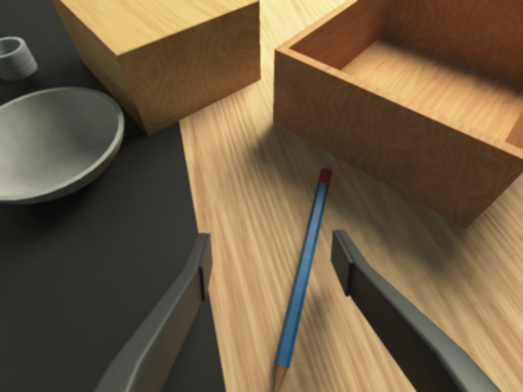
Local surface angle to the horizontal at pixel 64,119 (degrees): 40
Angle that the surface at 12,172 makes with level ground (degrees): 21
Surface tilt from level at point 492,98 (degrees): 0
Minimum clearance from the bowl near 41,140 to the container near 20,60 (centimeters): 7.1
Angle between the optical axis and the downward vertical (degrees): 36
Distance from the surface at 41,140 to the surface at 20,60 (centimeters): 9.7
